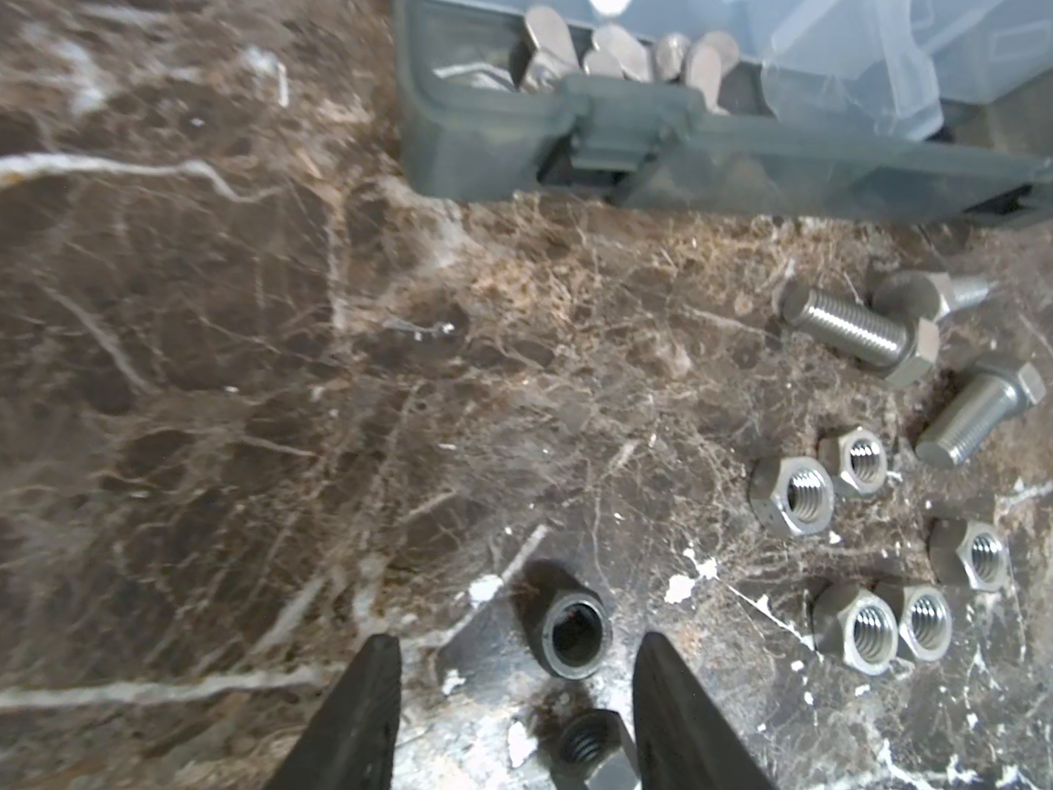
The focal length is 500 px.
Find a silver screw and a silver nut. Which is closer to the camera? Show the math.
Silver screw: at (1006, 387), depth ≈ 19.3 cm
Silver nut: at (779, 479), depth ≈ 16.1 cm
Depths: 16.1 < 19.3
Answer: silver nut
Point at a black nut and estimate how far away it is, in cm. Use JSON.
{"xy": [567, 620], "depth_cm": 14.1}
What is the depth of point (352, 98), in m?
0.15
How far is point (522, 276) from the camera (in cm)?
15.7
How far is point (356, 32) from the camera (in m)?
0.15
